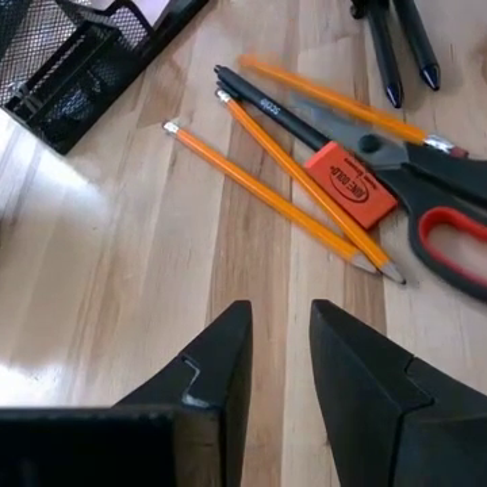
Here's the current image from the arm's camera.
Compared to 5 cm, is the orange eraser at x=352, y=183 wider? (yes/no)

no

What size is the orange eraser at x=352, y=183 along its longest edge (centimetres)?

about 4.7 cm

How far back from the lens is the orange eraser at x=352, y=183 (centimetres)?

about 21.4 cm

